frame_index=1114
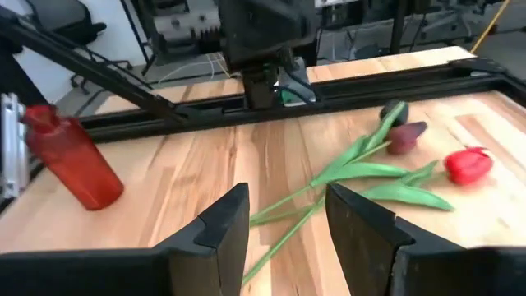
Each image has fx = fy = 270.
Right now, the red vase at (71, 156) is 293 mm from the gripper tips.
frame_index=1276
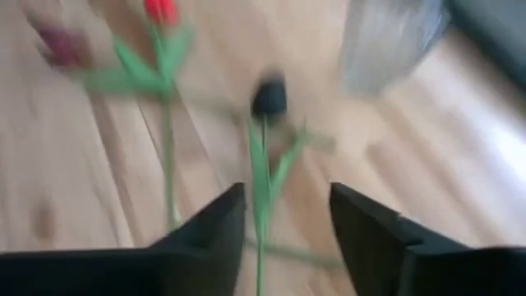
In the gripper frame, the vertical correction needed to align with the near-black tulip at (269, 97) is 11 mm up.
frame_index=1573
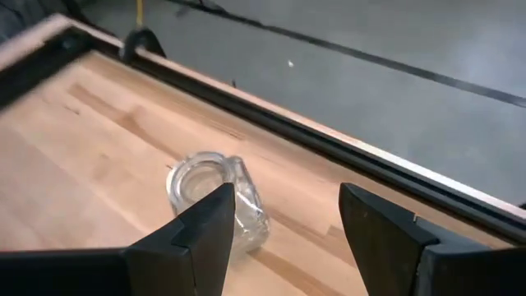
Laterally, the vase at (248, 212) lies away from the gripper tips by 25 mm to the left.
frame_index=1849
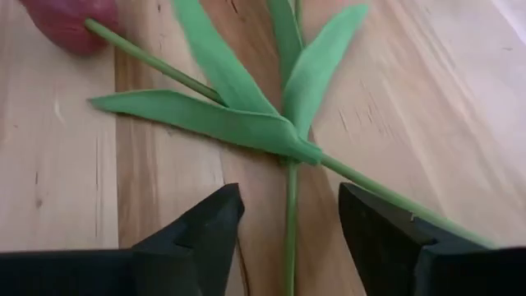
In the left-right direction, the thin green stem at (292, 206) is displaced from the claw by 1 mm to the left.
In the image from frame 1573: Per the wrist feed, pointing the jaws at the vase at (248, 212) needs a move down.
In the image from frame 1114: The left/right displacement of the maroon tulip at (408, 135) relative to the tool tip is 156 mm to the right.
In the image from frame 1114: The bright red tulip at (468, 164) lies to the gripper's right.
